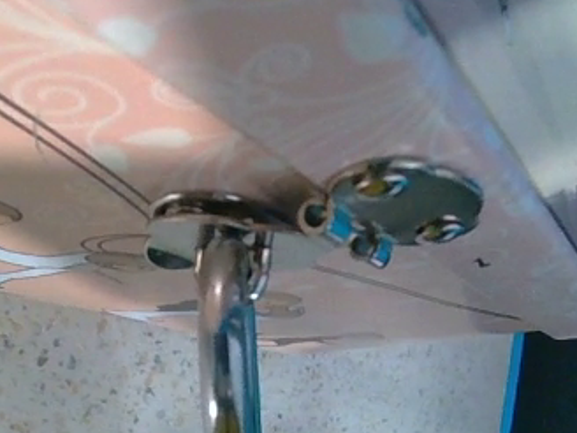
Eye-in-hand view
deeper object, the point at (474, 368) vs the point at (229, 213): the point at (474, 368)
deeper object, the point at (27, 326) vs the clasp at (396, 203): the point at (27, 326)
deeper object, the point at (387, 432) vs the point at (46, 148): the point at (387, 432)
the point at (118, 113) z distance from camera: 5.6 cm
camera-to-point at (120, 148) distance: 6.2 cm
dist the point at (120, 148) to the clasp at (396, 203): 2.7 cm
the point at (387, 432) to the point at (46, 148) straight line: 32.2 cm
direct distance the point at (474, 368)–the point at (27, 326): 38.7 cm
